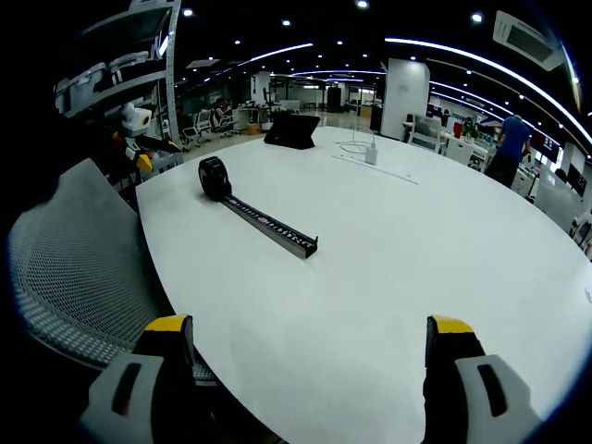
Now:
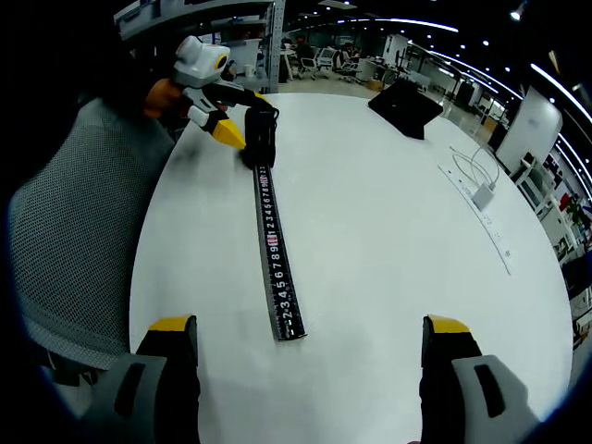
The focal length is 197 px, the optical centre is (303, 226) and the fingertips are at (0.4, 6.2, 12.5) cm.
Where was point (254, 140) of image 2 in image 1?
[215, 179]
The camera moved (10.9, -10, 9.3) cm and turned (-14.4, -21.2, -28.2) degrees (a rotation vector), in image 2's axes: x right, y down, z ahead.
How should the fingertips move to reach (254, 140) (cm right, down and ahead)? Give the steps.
In image 1: (215, 179)
Lens distortion: small
With the camera's turn undone = (215, 179) rotated by (14.4, 21.2, 28.2) degrees = (331, 108)
Shift in x = 331 - 254 = 77 px
Pixels from centre = 331 - 303 = 28 px
Depth = (focal length · move right - pixels from centre · move ahead) / shift = (197 · 10.9 - 28 · 9.3) / 77 = (2147.3 - 260.4) / 77 = 1886.9 / 77 = 24.5 cm
Right of the camera ≈ -6.7 cm
Down from the camera ≈ -11.9 cm
Offset = (right, down, depth) - fingertips = (-6.7, -11.9, 24.5) - (0.4, 6.2, 12.5) = (-7.1, -18.1, 12.0) cm
Is that point where the fingertips would close? no
